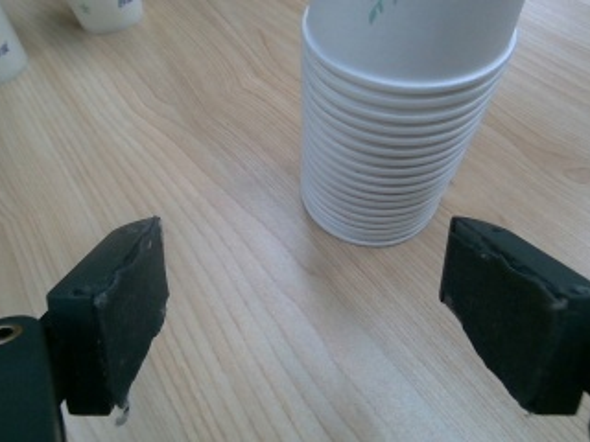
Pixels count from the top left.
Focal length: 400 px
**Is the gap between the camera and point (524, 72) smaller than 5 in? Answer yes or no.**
No

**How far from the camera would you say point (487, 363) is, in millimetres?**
86 mm

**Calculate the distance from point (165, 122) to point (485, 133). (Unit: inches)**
7.8 in

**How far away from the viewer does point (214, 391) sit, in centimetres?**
16.4 cm

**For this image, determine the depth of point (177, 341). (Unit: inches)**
6.9 in

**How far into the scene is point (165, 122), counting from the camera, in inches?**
10.0 in

